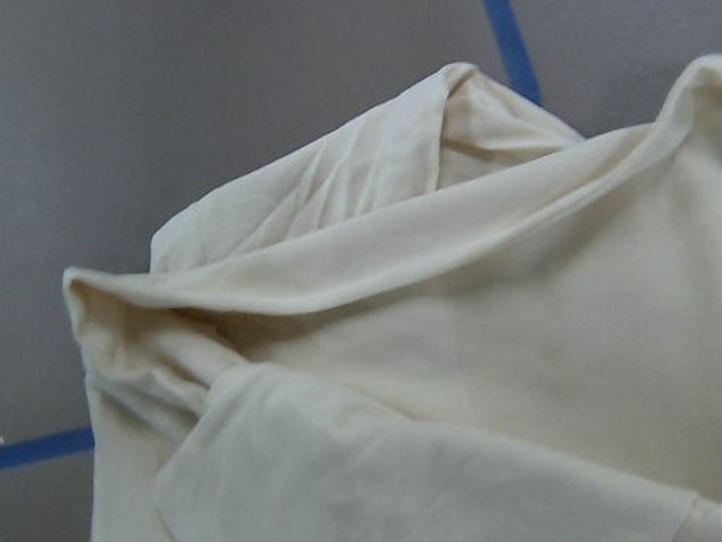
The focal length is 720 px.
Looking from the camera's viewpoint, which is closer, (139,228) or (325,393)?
(325,393)

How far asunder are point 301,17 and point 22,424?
0.219 metres

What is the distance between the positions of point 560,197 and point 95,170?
21.5 centimetres

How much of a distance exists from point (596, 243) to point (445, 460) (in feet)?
0.310

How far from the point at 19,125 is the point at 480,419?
0.269m

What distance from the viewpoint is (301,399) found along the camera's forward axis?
23.3 cm

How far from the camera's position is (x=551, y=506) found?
0.698 feet

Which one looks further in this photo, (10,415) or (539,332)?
(10,415)

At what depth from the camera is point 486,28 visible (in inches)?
11.49

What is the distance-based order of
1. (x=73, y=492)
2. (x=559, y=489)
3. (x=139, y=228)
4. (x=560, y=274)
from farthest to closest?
(x=139, y=228)
(x=73, y=492)
(x=560, y=274)
(x=559, y=489)

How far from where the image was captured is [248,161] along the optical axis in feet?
1.030

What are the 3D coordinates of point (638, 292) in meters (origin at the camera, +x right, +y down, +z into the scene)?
(0.095, 0.007, 0.246)

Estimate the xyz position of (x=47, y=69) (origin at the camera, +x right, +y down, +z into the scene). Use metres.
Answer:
(-0.160, -0.103, 0.362)

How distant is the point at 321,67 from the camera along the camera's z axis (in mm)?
313

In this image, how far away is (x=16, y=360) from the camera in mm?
326

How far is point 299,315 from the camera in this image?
266 millimetres

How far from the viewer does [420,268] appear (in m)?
0.256

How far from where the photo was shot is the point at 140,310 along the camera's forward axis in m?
0.261

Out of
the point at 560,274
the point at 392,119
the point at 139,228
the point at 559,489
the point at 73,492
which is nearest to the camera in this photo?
the point at 559,489

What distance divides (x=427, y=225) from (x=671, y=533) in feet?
0.401

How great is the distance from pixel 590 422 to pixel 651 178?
88 millimetres

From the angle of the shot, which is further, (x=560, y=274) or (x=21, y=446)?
(x=21, y=446)

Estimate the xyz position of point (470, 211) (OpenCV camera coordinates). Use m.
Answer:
(0.039, -0.021, 0.254)
